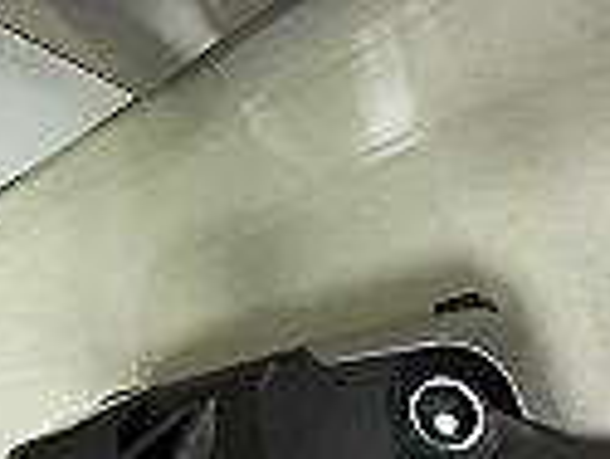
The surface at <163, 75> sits 770 millimeters from the camera.
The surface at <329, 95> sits 735 millimeters from the camera.
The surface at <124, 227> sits 889 millimeters from the camera.
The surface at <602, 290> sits 556 millimeters from the camera.
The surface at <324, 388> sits 394 millimeters from the camera.
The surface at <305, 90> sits 753 millimeters from the camera.
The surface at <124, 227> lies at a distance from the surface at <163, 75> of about 315 millimeters.
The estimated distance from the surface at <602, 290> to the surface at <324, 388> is 391 millimeters.
